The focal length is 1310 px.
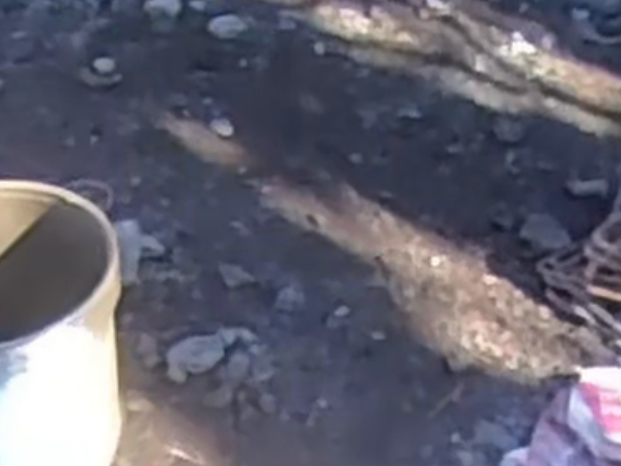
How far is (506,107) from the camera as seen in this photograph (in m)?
2.856

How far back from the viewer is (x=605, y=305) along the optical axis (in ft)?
7.278

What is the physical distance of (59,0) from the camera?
113.44 inches

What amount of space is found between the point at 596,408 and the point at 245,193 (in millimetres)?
706

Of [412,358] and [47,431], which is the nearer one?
[47,431]

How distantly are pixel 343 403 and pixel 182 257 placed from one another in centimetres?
39.1

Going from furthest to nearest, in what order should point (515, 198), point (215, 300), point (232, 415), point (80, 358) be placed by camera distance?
point (515, 198)
point (215, 300)
point (232, 415)
point (80, 358)

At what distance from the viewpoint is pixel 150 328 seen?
196.9 centimetres

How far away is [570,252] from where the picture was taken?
2.296m

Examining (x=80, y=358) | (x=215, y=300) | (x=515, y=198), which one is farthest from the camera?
(x=515, y=198)

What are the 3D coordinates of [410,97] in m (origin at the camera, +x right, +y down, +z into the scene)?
(0.214, -0.292, 2.838)

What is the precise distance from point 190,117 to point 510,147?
66.1 cm

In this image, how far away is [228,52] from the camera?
2.816 metres

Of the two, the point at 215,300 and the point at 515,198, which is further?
the point at 515,198

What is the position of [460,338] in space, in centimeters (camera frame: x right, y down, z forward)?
(23.5, 16.6, 209.2)

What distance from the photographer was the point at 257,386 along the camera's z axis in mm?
1902

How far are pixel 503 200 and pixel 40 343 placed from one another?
1245 mm

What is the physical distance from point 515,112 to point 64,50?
0.972 meters

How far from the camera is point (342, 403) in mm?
1909

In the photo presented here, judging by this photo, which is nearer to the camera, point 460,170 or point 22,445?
point 22,445

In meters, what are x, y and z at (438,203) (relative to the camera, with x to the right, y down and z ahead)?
(0.236, -0.054, 2.455)

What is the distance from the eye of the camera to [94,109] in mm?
2492

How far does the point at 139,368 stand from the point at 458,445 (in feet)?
1.544
